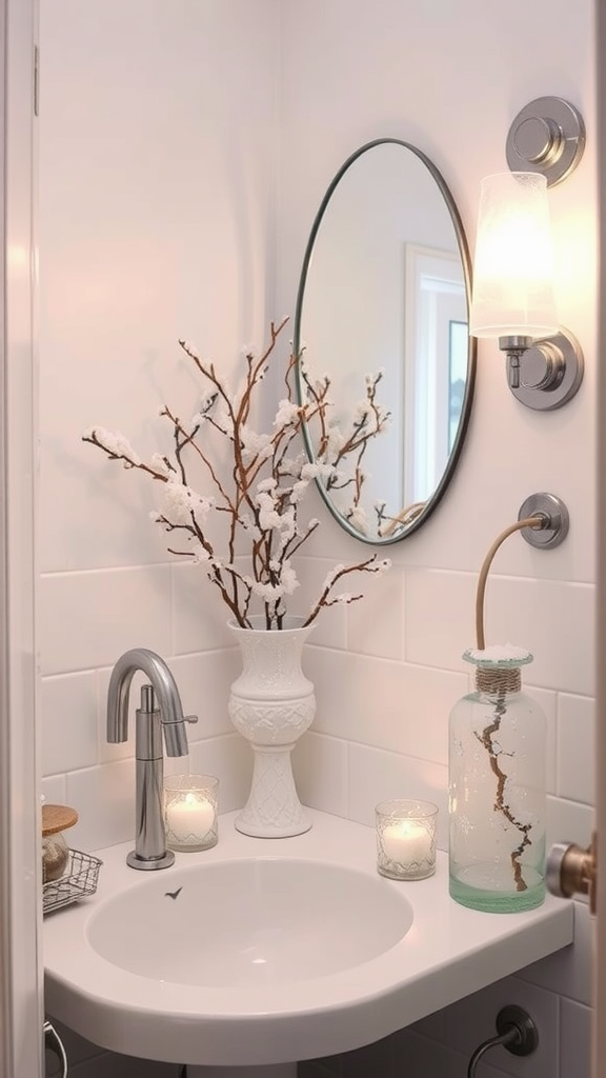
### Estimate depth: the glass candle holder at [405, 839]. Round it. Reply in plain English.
Approximately 1.6 metres.

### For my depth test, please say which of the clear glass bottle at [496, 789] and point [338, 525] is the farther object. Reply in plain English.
Point [338, 525] lies farther out.

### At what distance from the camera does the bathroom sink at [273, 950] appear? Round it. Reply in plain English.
Its depth is about 1.7 metres.

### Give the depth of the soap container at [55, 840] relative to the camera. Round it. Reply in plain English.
Approximately 1.6 metres.

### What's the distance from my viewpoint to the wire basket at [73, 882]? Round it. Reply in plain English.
1.6 metres or so.

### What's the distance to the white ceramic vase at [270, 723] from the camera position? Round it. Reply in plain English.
About 1.7 metres from the camera.

